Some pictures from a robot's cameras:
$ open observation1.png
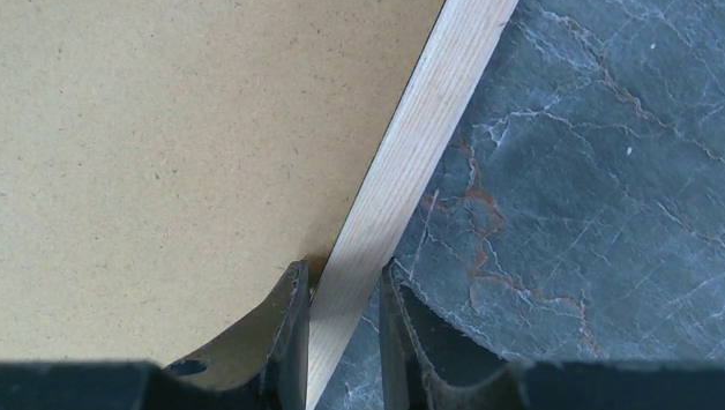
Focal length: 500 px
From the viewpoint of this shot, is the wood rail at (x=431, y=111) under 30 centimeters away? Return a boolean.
true
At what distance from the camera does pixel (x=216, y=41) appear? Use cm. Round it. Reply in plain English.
From the lens, pixel (x=216, y=41) is about 14 centimeters away.
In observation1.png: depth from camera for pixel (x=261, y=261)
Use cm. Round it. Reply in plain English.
The range from the camera to pixel (x=261, y=261) is 15 centimeters.
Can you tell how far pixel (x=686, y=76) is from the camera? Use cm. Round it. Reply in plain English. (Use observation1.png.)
Pixel (x=686, y=76) appears at a camera distance of 14 centimeters.
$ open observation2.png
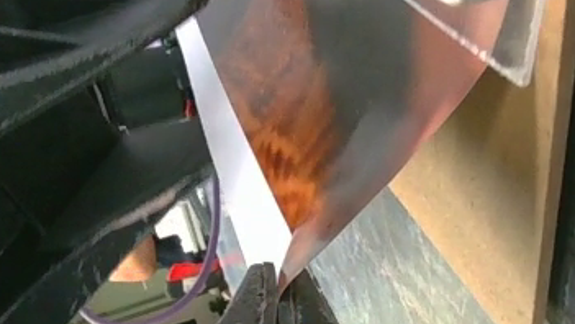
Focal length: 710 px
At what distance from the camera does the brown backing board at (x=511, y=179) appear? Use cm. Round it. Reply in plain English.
The range from the camera to the brown backing board at (x=511, y=179) is 11 centimeters.
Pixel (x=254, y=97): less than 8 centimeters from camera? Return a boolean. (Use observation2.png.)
false
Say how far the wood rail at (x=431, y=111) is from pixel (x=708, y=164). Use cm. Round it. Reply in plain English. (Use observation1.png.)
The 3D distance between the wood rail at (x=431, y=111) and pixel (x=708, y=164) comes to 9 centimeters.
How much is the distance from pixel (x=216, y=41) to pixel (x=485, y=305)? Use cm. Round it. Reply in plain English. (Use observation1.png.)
A straight line from pixel (x=216, y=41) to pixel (x=485, y=305) would be 12 centimeters long.
